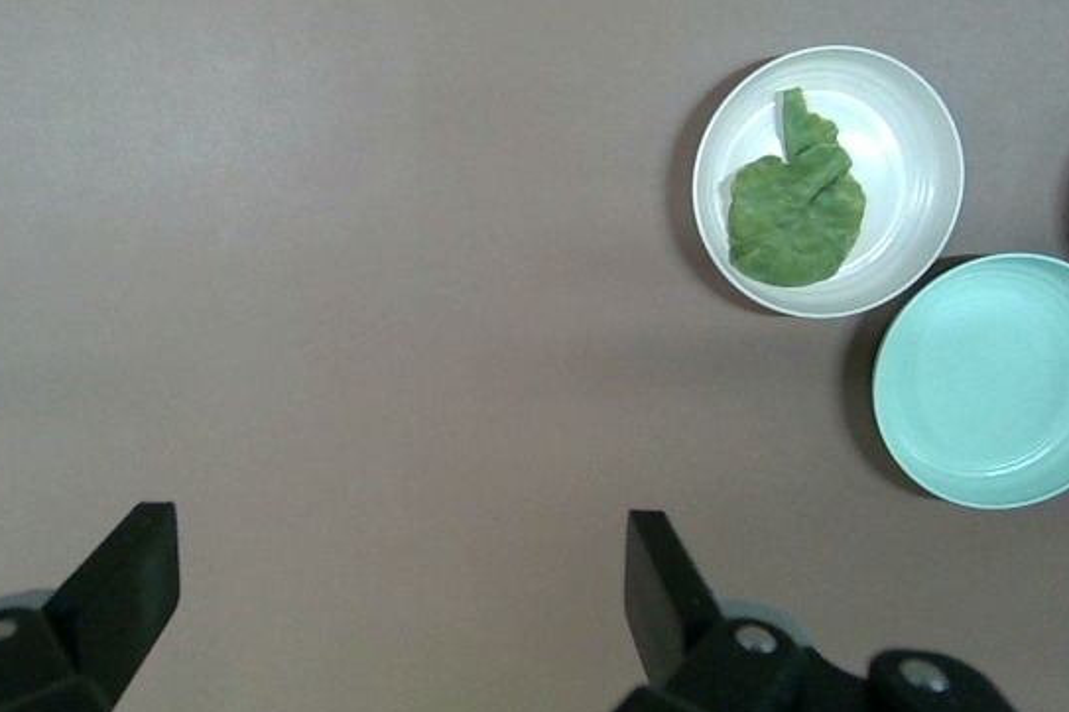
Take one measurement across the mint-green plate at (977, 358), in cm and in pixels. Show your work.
Physical size ≈ 19.2 cm
Edge pixels: (974, 260), (974, 506)
Size in pixels = 506 − 260 = 246 px
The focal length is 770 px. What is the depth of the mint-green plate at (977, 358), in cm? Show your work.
Depth = focal length × physical size ÷ size in pixels = 770 × 19.2 ÷ 246 = 60.1 cm
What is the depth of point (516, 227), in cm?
58.1
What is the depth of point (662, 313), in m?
0.59
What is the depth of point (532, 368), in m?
0.59
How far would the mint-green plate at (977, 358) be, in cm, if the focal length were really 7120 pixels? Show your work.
Depth = focal length × physical size ÷ size in pixels = 7120 × 19.2 ÷ 246 = 555.7 cm
